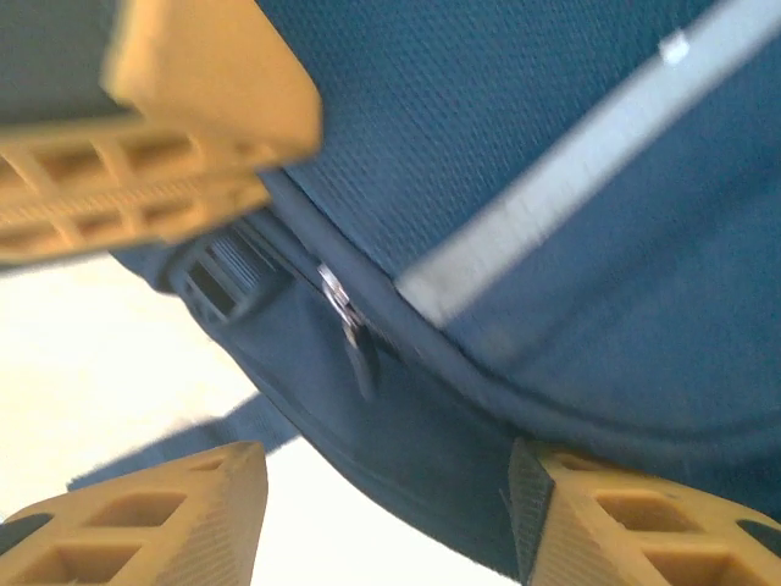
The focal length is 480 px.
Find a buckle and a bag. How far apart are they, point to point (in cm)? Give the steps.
Buckle: at (226, 277), depth ~ 13.9 cm
Bag: at (525, 243), depth ~ 8.7 cm
Difference across the image ~ 7.2 cm
Depth difference = 13.9 - 8.7 = 5.2 cm
Straight-line distance = sqrt(difference across the image**2 + depth difference**2) = sqrt(7.2**2 + 5.2**2) = 8.9 cm
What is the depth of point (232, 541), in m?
0.076
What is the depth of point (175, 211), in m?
0.092
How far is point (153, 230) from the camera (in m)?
0.091
